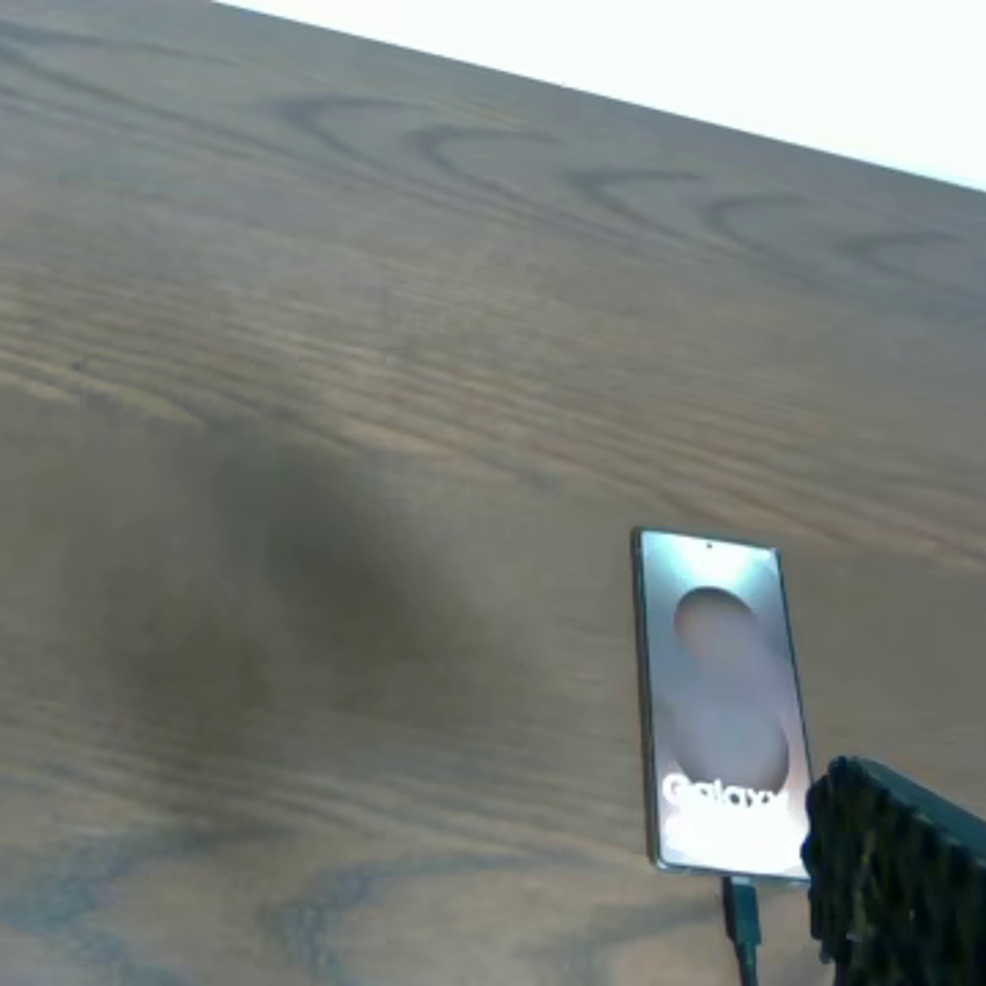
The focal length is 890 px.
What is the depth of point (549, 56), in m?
0.628
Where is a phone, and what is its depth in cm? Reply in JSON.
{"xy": [724, 724], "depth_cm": 40.4}
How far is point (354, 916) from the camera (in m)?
0.339
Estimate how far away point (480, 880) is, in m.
0.354
